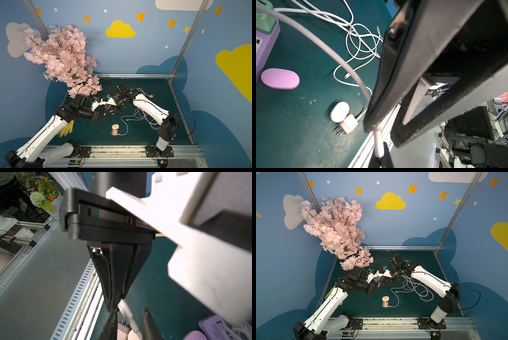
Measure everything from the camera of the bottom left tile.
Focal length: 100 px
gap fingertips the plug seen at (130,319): 1.5 cm.
